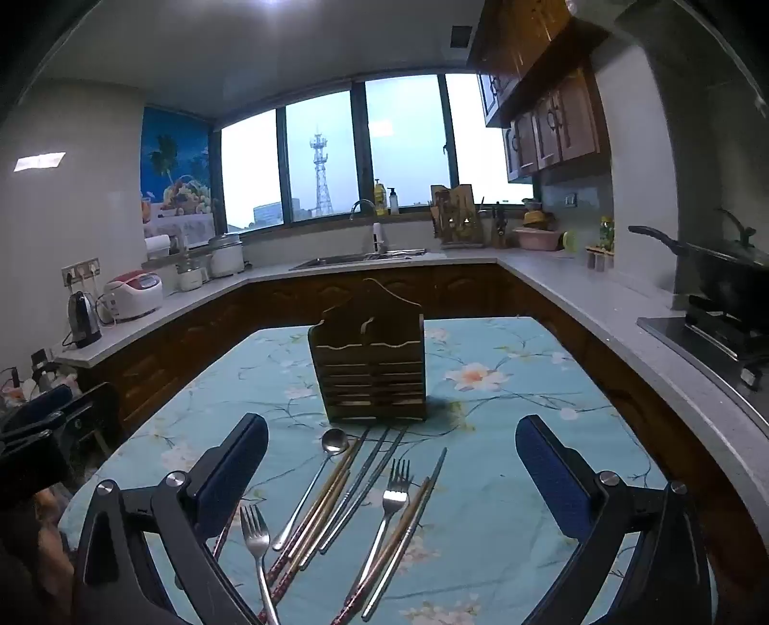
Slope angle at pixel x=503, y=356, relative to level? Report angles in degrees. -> 0°
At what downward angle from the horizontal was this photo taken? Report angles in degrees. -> 17°
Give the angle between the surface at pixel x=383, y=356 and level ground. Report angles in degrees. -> 90°
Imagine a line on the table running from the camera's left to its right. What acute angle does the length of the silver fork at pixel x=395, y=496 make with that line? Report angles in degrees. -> 73°
